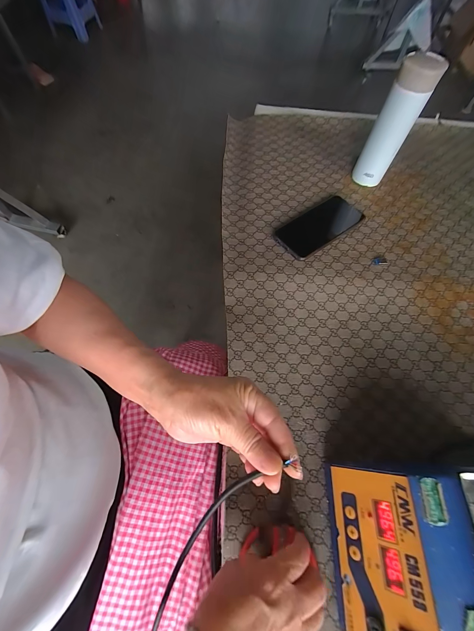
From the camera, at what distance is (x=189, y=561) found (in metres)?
0.308

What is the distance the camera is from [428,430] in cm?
31.0

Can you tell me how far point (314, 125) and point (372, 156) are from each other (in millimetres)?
182

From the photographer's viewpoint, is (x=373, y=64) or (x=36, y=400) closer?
(x=36, y=400)

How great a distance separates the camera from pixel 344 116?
0.576 metres

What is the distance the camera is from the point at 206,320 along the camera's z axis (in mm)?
1085

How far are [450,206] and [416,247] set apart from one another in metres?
0.131

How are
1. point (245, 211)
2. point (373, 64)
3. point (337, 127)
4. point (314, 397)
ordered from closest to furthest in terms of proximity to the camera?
point (314, 397) < point (245, 211) < point (337, 127) < point (373, 64)

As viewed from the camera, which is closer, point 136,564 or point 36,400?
point 36,400

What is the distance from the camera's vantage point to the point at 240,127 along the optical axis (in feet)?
1.730

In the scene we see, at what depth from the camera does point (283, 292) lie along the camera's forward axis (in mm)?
385

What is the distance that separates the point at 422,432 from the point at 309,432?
0.136 metres

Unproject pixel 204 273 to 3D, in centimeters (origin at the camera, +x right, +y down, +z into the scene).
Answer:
(-14.1, -18.3, 110.6)

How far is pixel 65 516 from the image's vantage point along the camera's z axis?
22.8cm

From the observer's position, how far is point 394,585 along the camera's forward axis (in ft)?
0.701

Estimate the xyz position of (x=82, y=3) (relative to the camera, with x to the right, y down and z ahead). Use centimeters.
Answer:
(-77.2, -155.8, 126.4)

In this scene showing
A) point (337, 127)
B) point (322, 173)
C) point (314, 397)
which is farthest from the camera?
point (337, 127)

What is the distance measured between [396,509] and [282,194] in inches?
18.22

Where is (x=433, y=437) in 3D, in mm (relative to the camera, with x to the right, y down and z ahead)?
(238, 148, 308)

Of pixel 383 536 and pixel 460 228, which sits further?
pixel 460 228

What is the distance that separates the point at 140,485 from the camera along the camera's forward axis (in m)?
0.303

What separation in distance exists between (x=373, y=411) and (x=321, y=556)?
0.166 metres

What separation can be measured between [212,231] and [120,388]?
1.111 meters
